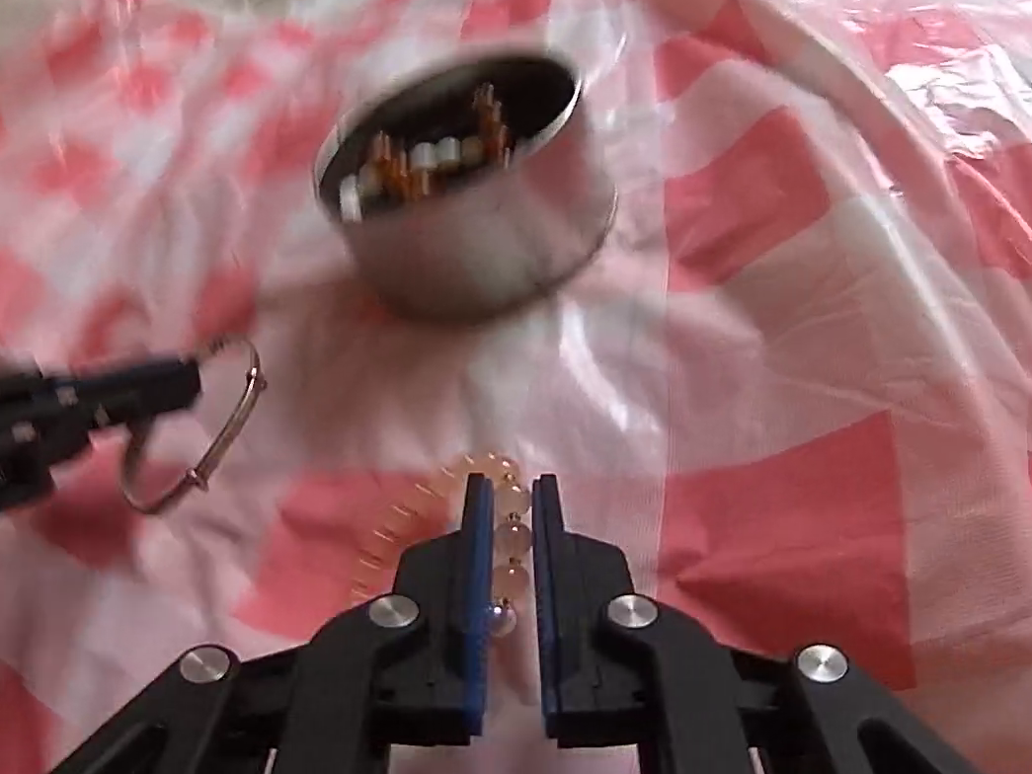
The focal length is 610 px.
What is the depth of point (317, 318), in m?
0.22
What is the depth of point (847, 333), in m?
0.11
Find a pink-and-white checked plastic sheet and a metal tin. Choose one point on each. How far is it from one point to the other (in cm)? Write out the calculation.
Pink-and-white checked plastic sheet: at (917, 364), depth ≈ 9.8 cm
Metal tin: at (468, 253), depth ≈ 17.8 cm
Difference in the image plane ≈ 9.6 cm
Depth difference = 17.8 - 9.8 = 8.0 cm
Total distance = √(difference in the image plane² + depth difference²) = √(9.6² + 8.0²) = 12.5 cm
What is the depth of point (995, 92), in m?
0.16
